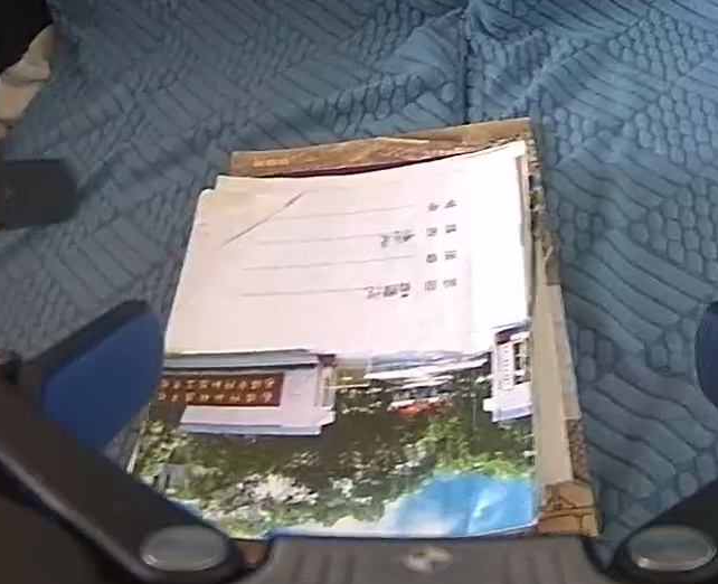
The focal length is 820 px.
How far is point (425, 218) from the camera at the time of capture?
401 millimetres

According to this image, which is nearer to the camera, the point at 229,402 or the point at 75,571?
the point at 75,571

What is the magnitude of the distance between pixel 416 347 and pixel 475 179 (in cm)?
9.7

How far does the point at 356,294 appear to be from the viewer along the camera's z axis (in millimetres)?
384

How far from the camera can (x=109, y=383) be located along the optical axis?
0.368 ft

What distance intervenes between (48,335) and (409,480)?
0.263 metres

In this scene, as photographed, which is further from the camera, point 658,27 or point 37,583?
point 658,27

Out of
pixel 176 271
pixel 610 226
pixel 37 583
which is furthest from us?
pixel 176 271

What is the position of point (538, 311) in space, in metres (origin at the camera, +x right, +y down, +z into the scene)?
(0.078, 0.010, 0.357)

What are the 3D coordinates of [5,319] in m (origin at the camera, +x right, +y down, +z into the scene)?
(-0.224, 0.026, 0.495)

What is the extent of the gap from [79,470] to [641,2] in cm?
53.5

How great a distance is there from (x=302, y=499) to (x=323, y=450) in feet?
0.076

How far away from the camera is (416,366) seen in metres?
0.353

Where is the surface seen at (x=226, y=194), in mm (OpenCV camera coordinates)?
(-72, -51, 443)

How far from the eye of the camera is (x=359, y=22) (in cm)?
57.7

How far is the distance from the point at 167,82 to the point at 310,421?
34.7cm

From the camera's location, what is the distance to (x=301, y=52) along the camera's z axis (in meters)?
0.580

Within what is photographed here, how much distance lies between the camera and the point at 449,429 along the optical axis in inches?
12.97

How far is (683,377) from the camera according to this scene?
1.191 feet

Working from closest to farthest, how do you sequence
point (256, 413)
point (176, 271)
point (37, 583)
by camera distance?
1. point (37, 583)
2. point (256, 413)
3. point (176, 271)

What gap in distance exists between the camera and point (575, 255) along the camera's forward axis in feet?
1.383

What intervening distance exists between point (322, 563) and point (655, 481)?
0.314 meters

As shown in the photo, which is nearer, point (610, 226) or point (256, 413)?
point (256, 413)
